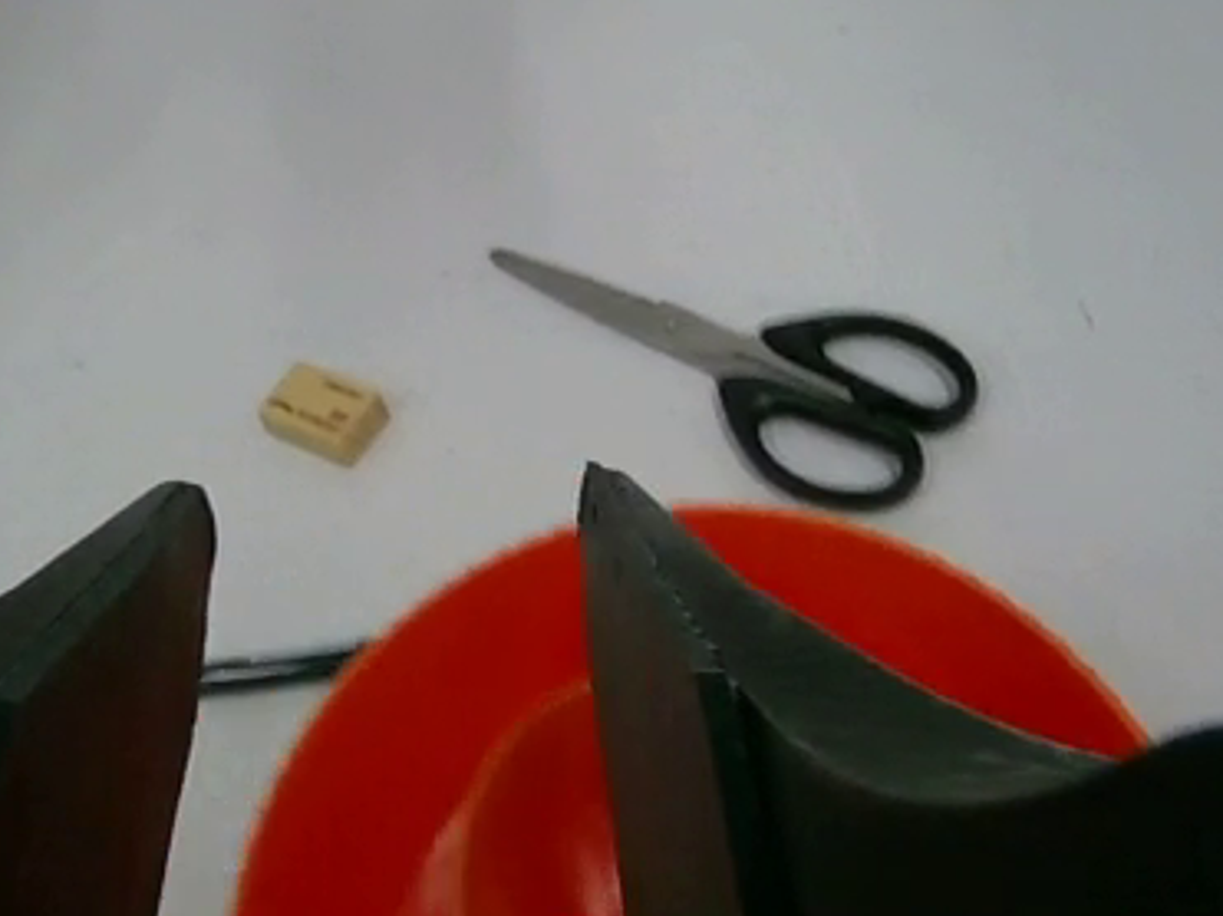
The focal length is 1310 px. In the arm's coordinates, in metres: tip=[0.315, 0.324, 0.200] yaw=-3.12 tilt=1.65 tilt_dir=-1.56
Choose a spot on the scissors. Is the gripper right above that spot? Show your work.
Scissors: pixel (776, 373)
Going straight down, the gripper lands at: (486, 748)
Gap right in the image ≈ 0.068 m
Gap up in the image ≈ 0.156 m
Image right, in the arm's axes = (cos(yaw), sin(yaw)) = (cos(-3.12), sin(-3.12)) = (-1.000, -0.022)
Image up, in the arm's axes = (-sin(yaw), cos(yaw)) = (0.022, -1.000)
Move = gap right × image right + gap up × image up = 0.068 × (-1.000, -0.022) + 0.156 × (0.022, -1.000) = (-0.065, -0.157) m
Target = tip + move = (0.315, 0.324) + (-0.065, -0.157) = (0.250, 0.167) m
Length of the move = √((-0.065)² + (-0.157)²) = 0.170 m
Lined up (within 0.02 m)? 0.170 ≥ 0.02, so no
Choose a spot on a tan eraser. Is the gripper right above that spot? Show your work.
Tan eraser: pixel (321, 410)
Going straight down, the gripper lands at: (486, 748)
Gap right in the image ≈ -0.062 m
Gap up in the image ≈ 0.163 m
Image right, in the arm's axes = (cos(yaw), sin(yaw)) = (cos(-3.12), sin(-3.12)) = (-1.000, -0.022)
Image up, in the arm's axes = (-sin(yaw), cos(yaw)) = (0.022, -1.000)
Move = gap right × image right + gap up × image up = -0.062 × (-1.000, -0.022) + 0.163 × (0.022, -1.000) = (0.066, -0.162) m
Target = tip + move = (0.315, 0.324) + (0.066, -0.162) = (0.381, 0.162) m
Length of the move = √(0.066² + (-0.162)²) = 0.175 m
Lined up (within 0.02 m)? 0.175 ≥ 0.02, so no
